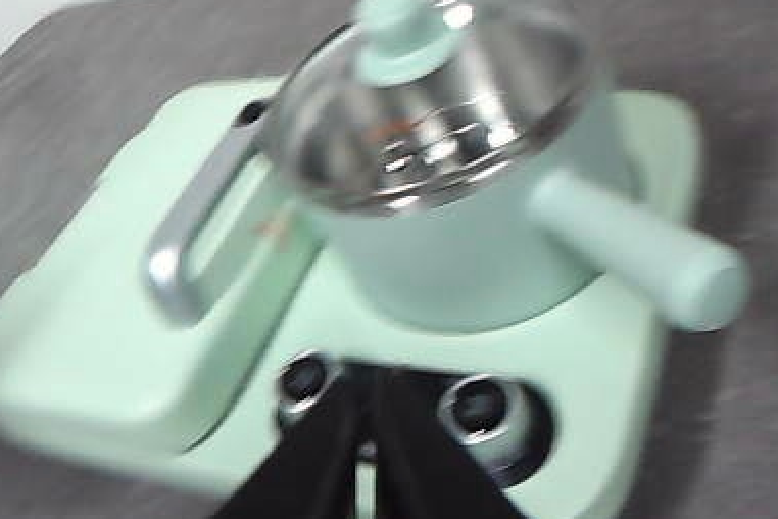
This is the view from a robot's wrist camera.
Q1. From the tips of the fingers, how far is it to the lid in metres?
A1. approx. 0.301 m

